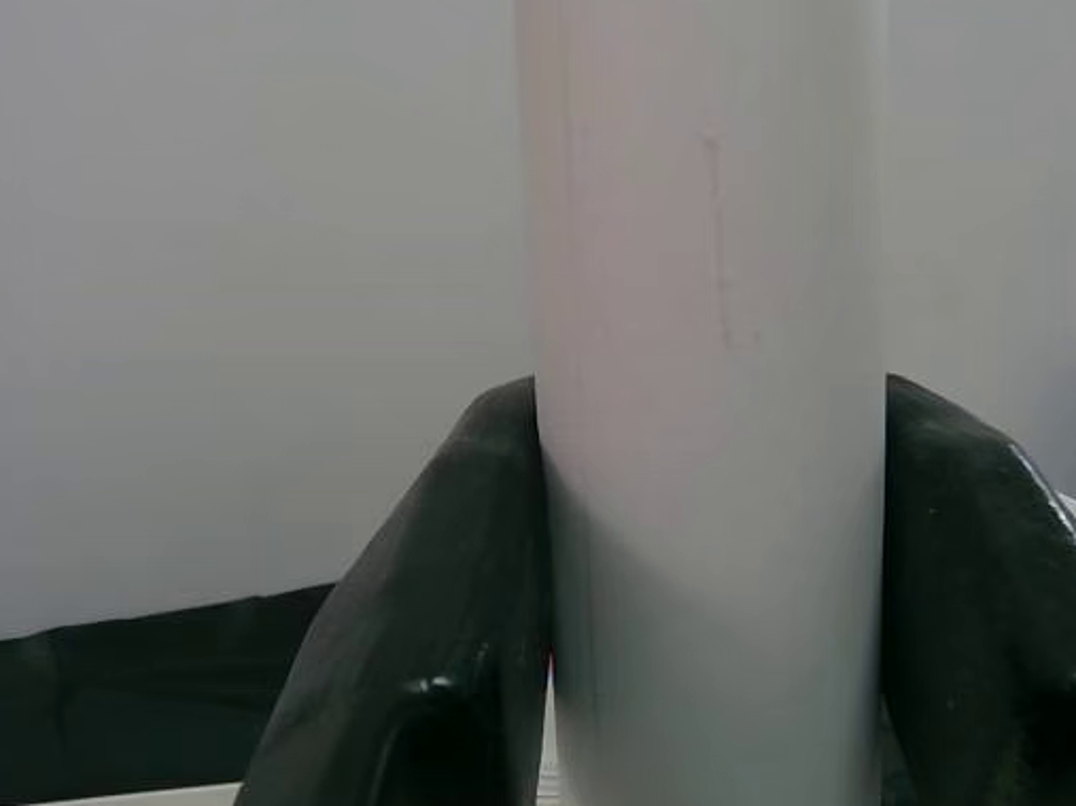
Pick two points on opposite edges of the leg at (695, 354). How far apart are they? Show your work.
Physical span ≈ 3.0 cm
Endpoints: (537, 354), (879, 354)
Span in the image = 879 − 537 = 342 px
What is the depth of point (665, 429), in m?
0.07
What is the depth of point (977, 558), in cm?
6.3
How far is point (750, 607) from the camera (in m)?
0.07
